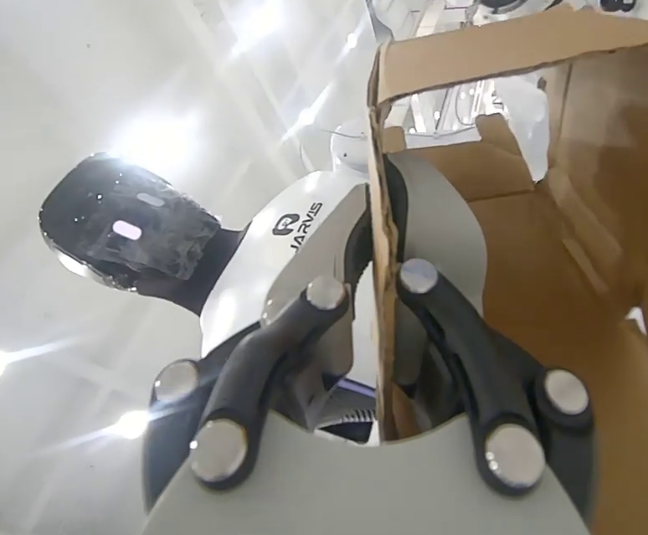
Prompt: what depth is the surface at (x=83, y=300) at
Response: around 12.0 ft

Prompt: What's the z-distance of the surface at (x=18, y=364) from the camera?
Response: around 11.5 ft

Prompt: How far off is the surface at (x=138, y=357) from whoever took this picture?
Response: around 13.3 ft

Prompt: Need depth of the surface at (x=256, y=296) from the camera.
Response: around 1.4 ft

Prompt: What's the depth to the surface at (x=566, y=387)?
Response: around 0.2 ft

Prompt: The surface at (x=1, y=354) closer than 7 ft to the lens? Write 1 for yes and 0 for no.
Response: 0

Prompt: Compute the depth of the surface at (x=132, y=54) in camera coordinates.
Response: around 10.8 ft

